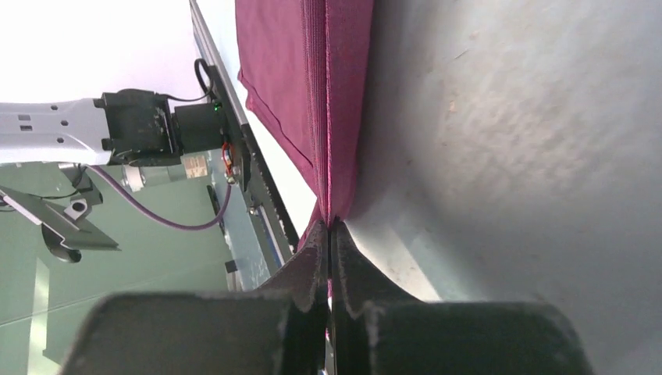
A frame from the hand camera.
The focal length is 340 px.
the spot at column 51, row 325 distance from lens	138.9 cm
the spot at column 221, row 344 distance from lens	3.0 cm
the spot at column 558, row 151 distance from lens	7.4 cm
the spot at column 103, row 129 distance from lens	35.9 cm
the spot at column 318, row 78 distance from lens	12.3 cm
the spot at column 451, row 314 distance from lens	3.2 cm
